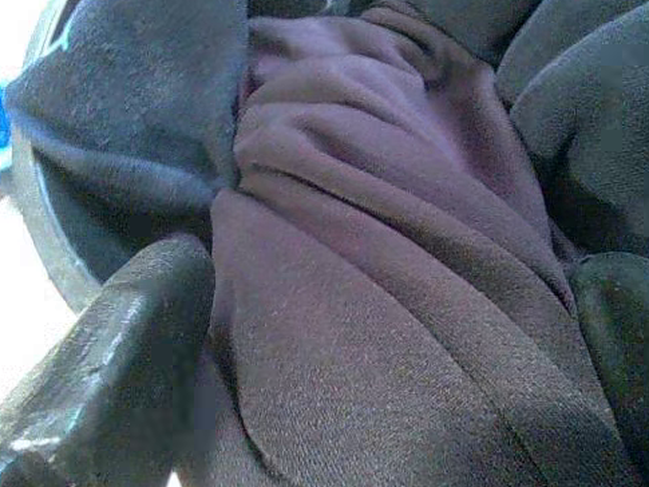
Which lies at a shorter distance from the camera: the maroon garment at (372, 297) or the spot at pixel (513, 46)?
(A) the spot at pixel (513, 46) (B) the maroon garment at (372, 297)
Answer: B
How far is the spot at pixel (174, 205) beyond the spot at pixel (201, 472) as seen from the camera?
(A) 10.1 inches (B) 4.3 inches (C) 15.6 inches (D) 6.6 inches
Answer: B
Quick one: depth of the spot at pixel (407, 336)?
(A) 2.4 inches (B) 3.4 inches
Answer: B
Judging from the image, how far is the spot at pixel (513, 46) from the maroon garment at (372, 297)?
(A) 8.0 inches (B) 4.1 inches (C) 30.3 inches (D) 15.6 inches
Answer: B
